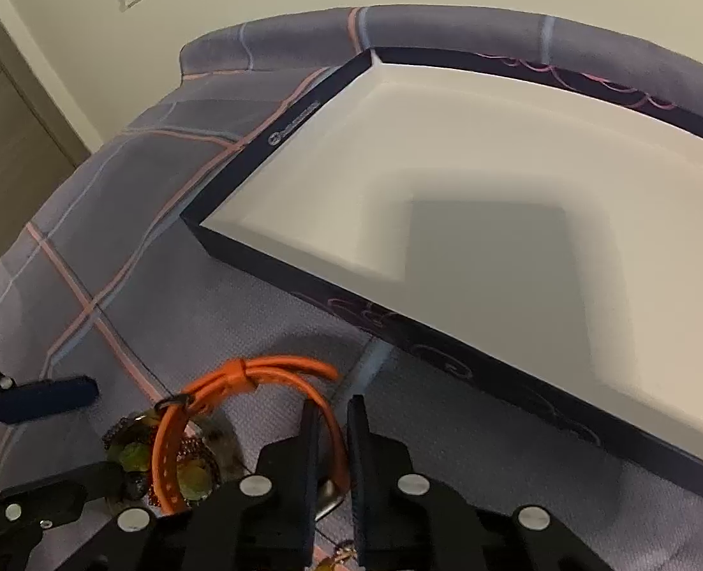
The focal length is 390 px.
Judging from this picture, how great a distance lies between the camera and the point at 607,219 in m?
0.15

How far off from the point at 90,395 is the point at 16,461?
0.10m

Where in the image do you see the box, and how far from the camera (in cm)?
(552, 403), 10.0 cm

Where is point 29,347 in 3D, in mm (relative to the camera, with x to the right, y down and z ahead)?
(-230, 40, 207)

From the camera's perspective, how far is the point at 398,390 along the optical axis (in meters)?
0.14

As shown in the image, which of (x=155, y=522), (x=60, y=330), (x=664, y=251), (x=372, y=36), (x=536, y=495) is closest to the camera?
(x=155, y=522)

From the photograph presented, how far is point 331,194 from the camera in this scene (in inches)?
8.09

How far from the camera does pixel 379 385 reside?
141mm

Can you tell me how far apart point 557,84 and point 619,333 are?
6.09 inches

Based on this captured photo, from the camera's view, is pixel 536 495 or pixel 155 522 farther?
pixel 536 495

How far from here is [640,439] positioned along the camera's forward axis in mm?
80

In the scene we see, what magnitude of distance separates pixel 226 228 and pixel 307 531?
166 mm

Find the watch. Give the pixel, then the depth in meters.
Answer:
(226, 378), 0.135 meters

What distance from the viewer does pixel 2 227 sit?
0.93 meters

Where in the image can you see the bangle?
[137, 454]

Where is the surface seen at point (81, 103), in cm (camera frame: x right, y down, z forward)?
(-88.1, -63.0, 97.0)

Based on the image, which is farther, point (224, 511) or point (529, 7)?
point (529, 7)

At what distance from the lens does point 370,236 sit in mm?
181

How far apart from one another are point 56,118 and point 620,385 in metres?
1.50

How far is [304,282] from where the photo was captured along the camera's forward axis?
148 millimetres
